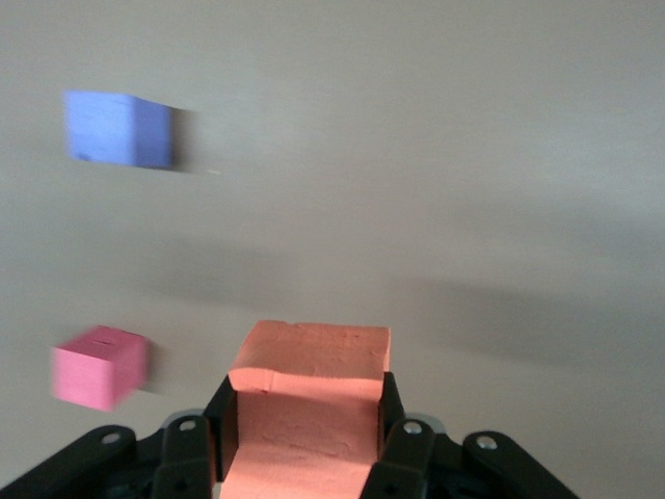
The distance between the lens and the spot at pixel (292,224) is 39.8 cm.
Relative to the camera, the spot at pixel (194,258) sits at a depth of 42.1 cm.
The estimated depth of the spot at pixel (335,355) from the camera is 16.3 cm.
The spot at pixel (2,298) and the spot at pixel (529,236) sit about 58.0 cm from each other.
The spot at pixel (243,133) is at a depth of 38.5 cm.
Comparing the spot at pixel (2,298) with the spot at pixel (639,203), the nearer to the camera is the spot at pixel (639,203).
